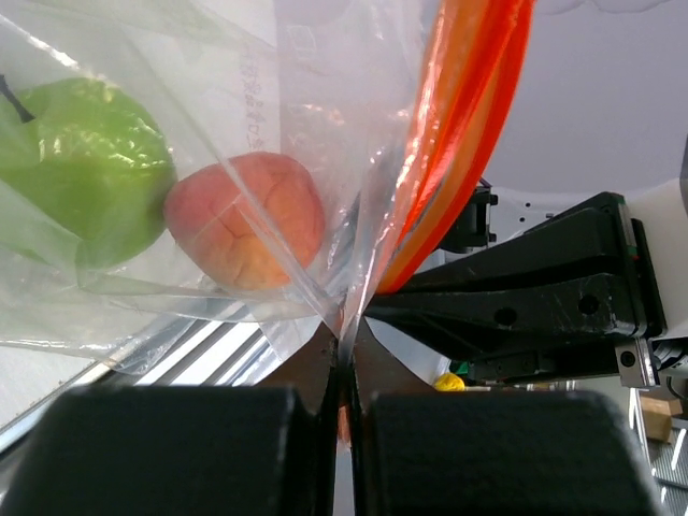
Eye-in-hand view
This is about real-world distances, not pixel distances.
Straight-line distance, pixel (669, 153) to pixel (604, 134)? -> about 98 millimeters
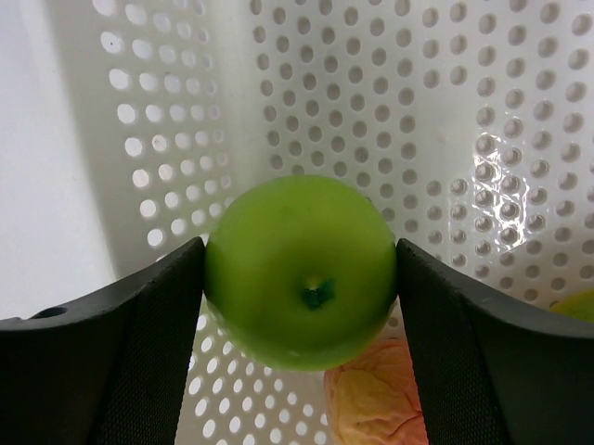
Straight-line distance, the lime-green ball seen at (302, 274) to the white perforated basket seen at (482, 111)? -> about 107 millimeters
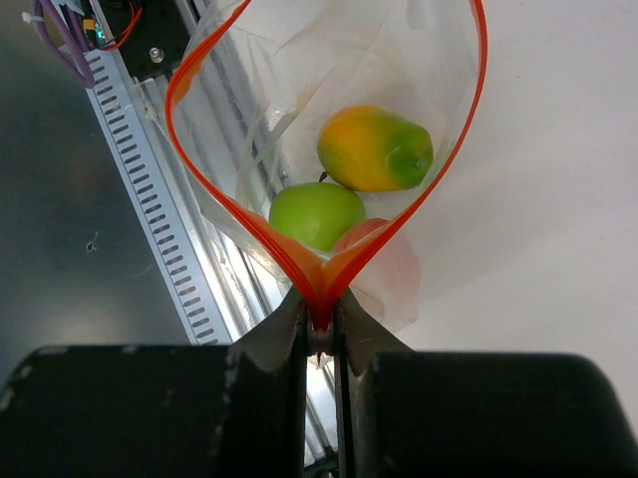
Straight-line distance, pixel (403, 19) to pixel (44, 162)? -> about 409 millimeters
